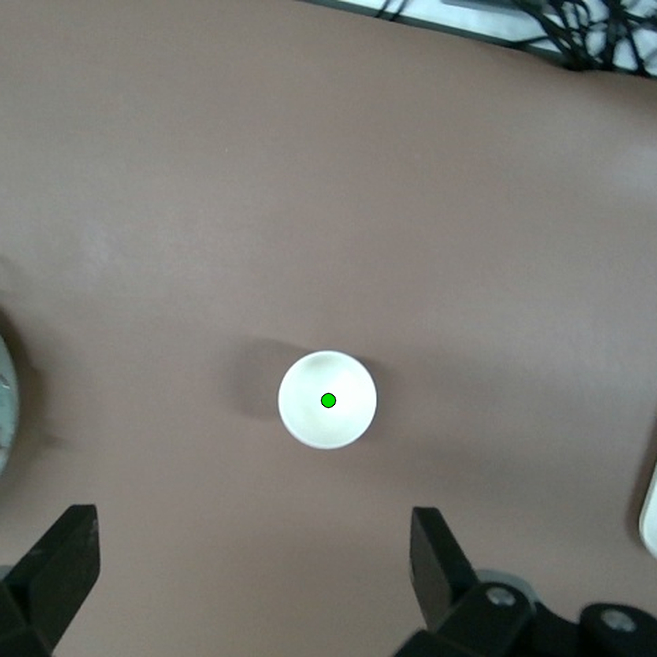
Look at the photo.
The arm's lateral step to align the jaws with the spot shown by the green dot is 4.3 cm to the right.
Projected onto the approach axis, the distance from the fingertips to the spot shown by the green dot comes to 27.7 cm.
